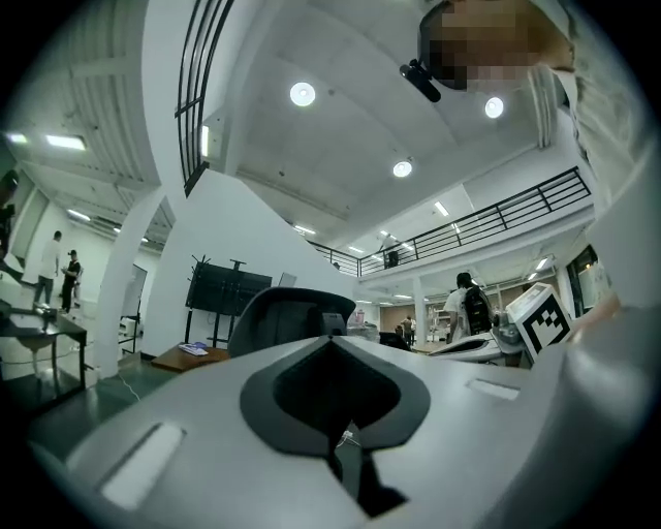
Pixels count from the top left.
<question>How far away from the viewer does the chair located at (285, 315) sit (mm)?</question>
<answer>It's roughly 316 millimetres from the lens.</answer>
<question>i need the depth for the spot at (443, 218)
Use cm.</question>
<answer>It's 588.8 centimetres away.</answer>
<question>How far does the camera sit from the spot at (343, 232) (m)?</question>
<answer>7.767 metres or so.</answer>
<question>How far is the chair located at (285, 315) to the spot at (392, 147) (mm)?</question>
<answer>That's roughly 5587 millimetres.</answer>
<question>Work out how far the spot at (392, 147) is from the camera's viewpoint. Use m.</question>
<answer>I'd say 4.030 metres.</answer>
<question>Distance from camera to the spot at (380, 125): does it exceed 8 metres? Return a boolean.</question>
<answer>False</answer>
